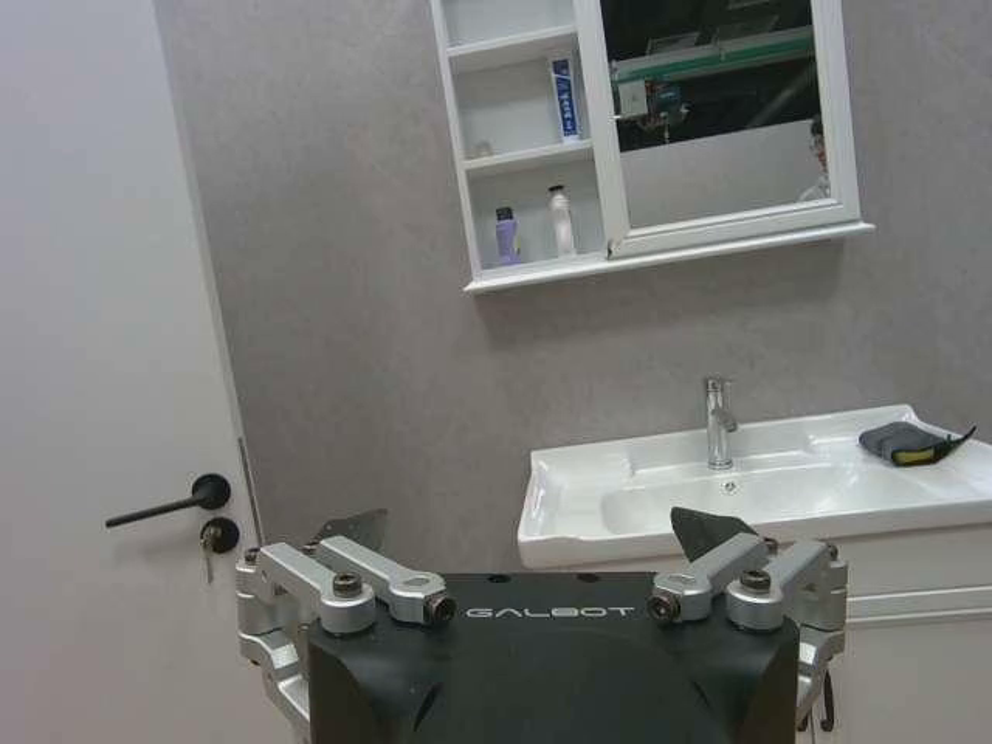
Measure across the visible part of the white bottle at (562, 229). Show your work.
Physical size ≈ 14.0 cm
Opposite edges: (556, 187), (566, 256)
Size in pixels = √((566 − 556)² + (256 − 187)²) = 70 px
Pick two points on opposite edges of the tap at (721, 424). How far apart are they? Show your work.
Physical size ≈ 19.4 cm
Opposite edges: (718, 378), (724, 469)
Size in pixels = √((724 − 718)² + (469 − 378)²) = 91 px
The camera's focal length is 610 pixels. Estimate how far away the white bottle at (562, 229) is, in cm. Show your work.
Distance = focal length × physical size ÷ size in pixels = 610 × 14.0 ÷ 70 = 122.0 cm
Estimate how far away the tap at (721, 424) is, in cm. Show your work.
Distance = focal length × physical size ÷ size in pixels = 610 × 19.4 ÷ 91 = 130.0 cm
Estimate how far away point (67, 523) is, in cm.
86.9
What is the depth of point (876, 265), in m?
1.250
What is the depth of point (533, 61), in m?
1.256
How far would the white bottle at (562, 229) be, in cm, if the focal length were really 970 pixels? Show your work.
Distance = focal length × physical size ÷ size in pixels = 970 × 14.0 ÷ 70 = 194.0 cm
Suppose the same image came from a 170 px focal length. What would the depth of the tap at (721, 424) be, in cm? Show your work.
Distance = focal length × physical size ÷ size in pixels = 170 × 19.4 ÷ 91 = 36.2 cm
